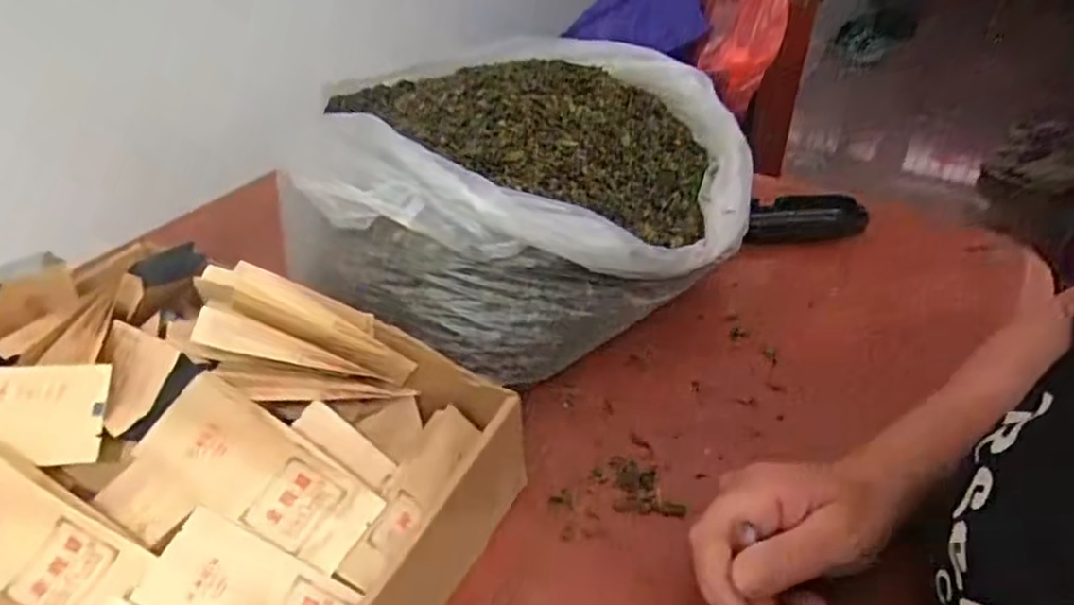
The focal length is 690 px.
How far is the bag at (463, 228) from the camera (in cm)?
55.3
